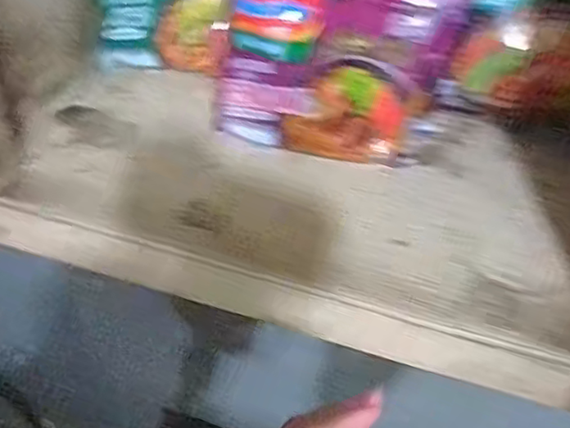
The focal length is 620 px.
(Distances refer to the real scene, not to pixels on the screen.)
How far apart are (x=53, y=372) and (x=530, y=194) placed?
1109 mm

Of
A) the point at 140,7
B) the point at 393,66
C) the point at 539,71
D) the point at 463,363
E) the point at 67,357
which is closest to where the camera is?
the point at 463,363

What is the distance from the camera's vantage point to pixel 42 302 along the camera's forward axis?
3.820 feet

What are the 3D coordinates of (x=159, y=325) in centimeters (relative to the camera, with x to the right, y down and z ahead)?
(-27.3, 24.3, 130.7)

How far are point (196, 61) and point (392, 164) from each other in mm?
173

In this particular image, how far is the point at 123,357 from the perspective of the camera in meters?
1.29

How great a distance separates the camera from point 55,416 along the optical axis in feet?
4.29

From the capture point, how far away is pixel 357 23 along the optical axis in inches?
15.17

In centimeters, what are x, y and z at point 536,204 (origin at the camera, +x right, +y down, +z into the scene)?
(15.2, -0.4, 39.5)

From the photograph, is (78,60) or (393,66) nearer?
(393,66)

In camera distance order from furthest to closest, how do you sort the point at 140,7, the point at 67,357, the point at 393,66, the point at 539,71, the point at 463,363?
the point at 67,357, the point at 140,7, the point at 539,71, the point at 393,66, the point at 463,363

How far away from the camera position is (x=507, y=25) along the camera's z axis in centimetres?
42.1

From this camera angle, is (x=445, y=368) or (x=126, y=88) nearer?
(x=445, y=368)

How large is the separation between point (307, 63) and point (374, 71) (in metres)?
0.04

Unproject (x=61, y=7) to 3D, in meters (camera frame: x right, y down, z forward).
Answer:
(-0.166, -0.149, 0.468)

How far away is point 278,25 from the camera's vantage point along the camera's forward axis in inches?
15.66

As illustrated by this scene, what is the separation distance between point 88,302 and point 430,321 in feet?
3.33

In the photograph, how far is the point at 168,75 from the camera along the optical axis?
49.1 centimetres

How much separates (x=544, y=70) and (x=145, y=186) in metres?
0.27

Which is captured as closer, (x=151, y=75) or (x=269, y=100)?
(x=269, y=100)

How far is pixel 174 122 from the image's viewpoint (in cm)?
43.9

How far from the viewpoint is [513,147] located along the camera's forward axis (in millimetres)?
443

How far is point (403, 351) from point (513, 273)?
75 millimetres
